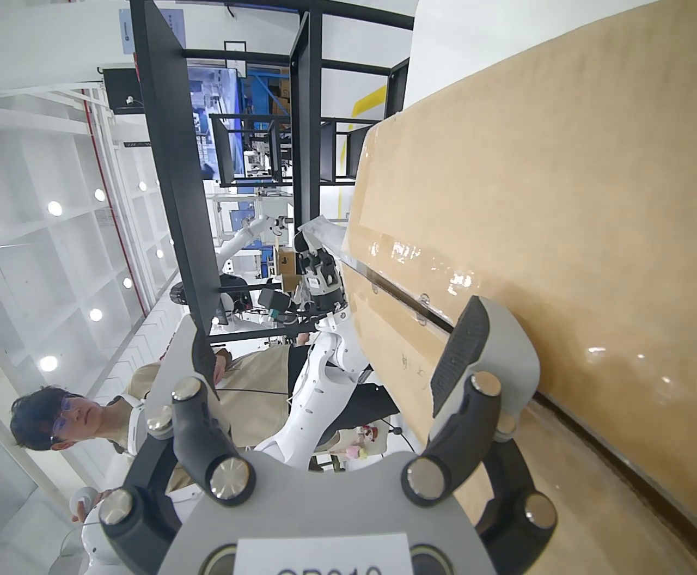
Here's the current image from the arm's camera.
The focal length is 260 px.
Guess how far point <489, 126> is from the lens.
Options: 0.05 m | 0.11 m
0.11 m
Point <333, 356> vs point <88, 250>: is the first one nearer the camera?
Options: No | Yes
Yes
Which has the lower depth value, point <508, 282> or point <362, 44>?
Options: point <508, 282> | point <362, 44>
point <508, 282>
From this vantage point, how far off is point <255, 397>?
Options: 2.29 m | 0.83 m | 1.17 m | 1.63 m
0.83 m
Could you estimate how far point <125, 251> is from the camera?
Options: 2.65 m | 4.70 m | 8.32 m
4.70 m
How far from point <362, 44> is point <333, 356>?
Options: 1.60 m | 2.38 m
2.38 m
